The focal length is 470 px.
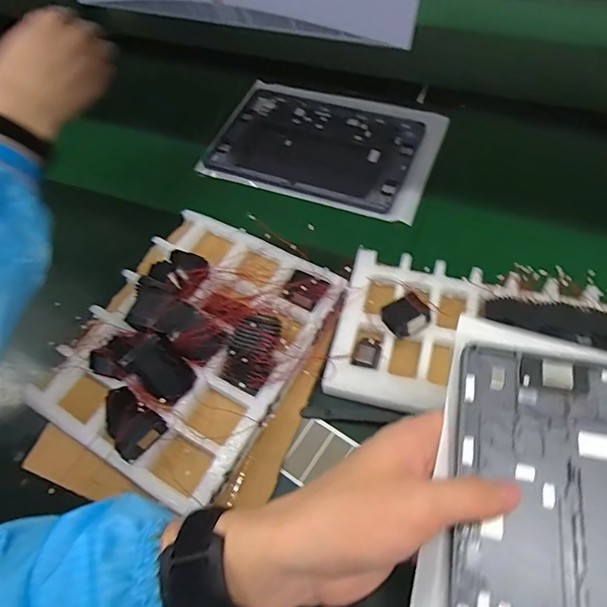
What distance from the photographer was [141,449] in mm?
379

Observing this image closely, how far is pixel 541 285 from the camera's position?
1.470 feet

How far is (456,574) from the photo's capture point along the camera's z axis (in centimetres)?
23.0

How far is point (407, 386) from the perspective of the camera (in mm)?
406

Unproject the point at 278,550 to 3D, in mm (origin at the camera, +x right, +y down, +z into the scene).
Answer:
(-12, 114, 216)

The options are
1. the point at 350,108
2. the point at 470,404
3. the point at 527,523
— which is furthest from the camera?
the point at 350,108

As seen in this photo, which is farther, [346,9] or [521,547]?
[346,9]

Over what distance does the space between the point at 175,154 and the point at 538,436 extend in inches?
26.70

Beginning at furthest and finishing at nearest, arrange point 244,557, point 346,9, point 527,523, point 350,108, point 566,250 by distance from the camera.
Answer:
point 350,108
point 346,9
point 566,250
point 527,523
point 244,557

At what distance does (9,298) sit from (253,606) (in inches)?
10.64

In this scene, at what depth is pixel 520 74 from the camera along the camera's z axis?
27.47 inches

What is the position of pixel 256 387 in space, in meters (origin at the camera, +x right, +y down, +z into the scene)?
(-0.041, 0.074, 0.407)

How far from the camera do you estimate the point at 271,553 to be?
216 mm

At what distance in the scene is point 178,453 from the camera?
0.39 metres

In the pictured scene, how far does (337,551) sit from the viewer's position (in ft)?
0.70

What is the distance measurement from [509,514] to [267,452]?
0.696 ft

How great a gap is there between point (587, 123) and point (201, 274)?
599 millimetres

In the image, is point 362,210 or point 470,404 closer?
point 470,404

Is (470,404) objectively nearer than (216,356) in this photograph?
Yes

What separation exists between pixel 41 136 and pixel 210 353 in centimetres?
24.4

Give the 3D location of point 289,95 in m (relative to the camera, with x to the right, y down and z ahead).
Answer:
(-0.021, -0.308, 0.691)

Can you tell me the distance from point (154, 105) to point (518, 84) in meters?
0.55

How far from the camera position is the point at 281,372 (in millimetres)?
414
